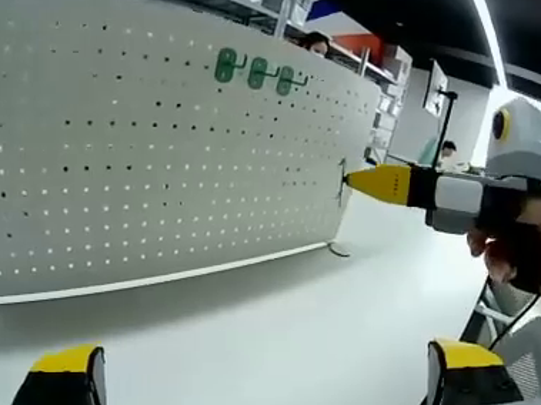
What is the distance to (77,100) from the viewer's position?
25.4cm

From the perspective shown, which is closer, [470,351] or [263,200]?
[470,351]

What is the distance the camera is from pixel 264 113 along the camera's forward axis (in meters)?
0.418

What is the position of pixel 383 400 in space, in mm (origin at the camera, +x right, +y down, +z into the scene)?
(144, 247, 302)

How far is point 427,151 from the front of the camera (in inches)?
84.73

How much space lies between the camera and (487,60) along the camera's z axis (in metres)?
3.634

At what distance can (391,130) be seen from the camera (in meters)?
4.633

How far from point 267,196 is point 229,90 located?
191mm

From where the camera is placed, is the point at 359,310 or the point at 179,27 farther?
the point at 359,310

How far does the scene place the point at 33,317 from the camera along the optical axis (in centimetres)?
27.3

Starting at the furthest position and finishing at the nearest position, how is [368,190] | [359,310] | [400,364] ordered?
[359,310] → [400,364] → [368,190]

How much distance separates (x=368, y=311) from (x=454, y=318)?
209 mm

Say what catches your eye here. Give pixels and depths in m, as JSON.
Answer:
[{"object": "pegboard", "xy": [133, 139], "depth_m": 0.315}, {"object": "table", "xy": [233, 354], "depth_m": 0.335}]

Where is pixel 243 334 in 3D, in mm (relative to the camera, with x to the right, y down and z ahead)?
(-35, 174, 372)

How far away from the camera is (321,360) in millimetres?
356

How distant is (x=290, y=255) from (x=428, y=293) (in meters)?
0.319

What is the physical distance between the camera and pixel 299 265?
57.1 cm

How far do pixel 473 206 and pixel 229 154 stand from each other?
319 millimetres
